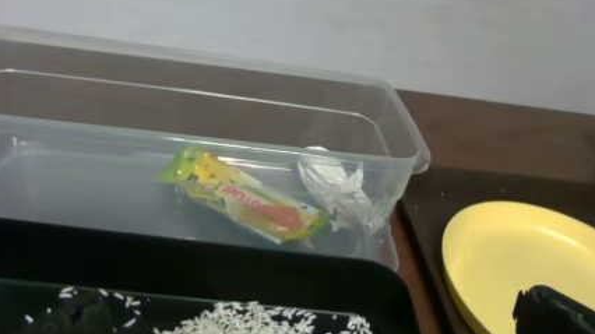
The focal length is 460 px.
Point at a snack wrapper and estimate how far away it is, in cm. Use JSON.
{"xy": [215, 185], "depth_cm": 26.9}
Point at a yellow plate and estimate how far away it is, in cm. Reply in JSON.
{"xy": [517, 245], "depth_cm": 38.2}
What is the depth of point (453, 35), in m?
0.608
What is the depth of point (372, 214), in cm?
29.7
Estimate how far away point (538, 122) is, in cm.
63.5
